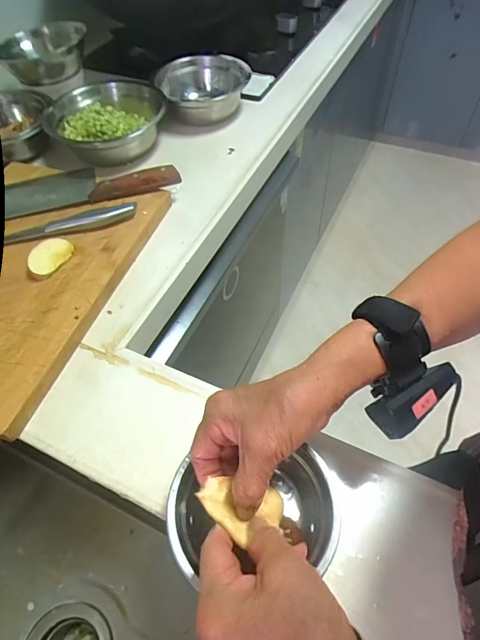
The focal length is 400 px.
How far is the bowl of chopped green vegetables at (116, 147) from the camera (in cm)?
67.7
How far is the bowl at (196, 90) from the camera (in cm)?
74.3
